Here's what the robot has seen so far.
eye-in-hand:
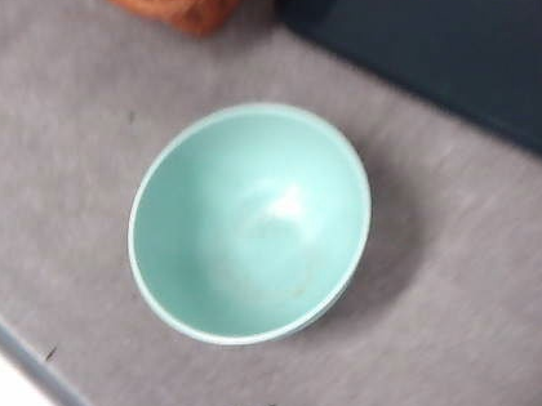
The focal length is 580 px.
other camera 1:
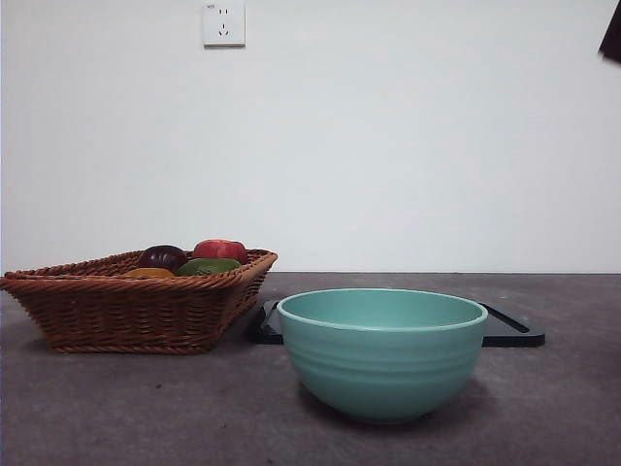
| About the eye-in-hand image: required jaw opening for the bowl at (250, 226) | 12 centimeters. |
